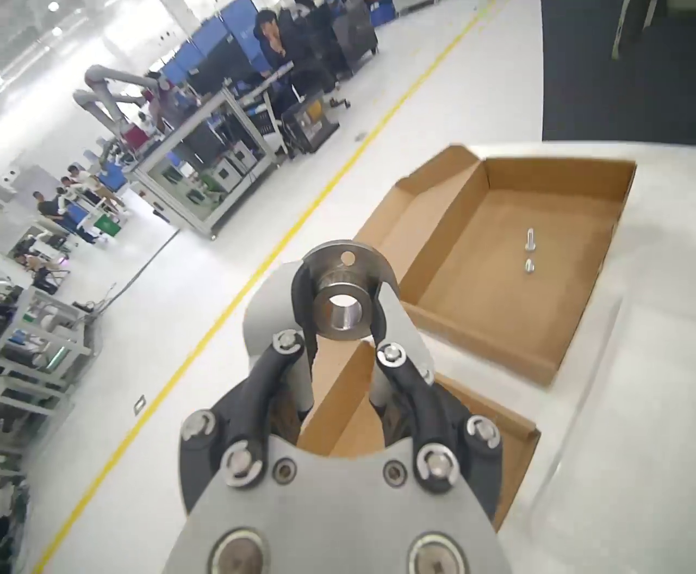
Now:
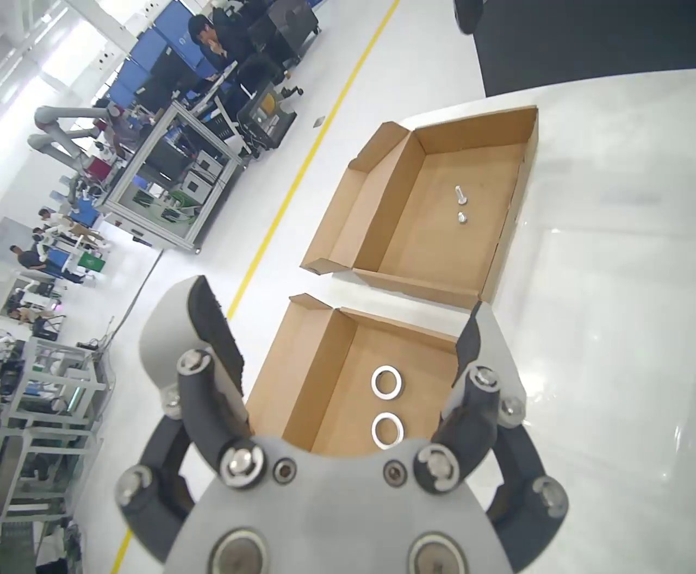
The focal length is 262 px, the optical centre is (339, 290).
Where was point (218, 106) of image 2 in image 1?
[266, 102]
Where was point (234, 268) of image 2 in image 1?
[245, 262]
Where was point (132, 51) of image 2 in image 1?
[194, 35]
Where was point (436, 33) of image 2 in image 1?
[494, 74]
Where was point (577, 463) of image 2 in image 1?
out of view
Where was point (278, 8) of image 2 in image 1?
[342, 22]
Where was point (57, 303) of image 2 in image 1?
[65, 258]
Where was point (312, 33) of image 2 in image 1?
[369, 52]
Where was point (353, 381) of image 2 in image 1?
[367, 430]
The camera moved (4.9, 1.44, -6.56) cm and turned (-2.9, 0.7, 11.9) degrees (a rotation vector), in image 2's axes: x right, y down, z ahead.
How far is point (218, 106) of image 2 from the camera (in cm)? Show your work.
Same point in image 1: (266, 102)
Lens distortion: too large to triangulate
Estimated depth ≈ 265.1 cm
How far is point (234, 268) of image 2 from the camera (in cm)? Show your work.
Same point in image 1: (245, 262)
Lens distortion: small
Without the rotation = (245, 262) rotated by (2.9, -0.7, -11.9) degrees = (236, 269)
Disparity in x = 236 - 234 = 2 px, too small to triangulate
Estimated depth ≈ 235.7 cm
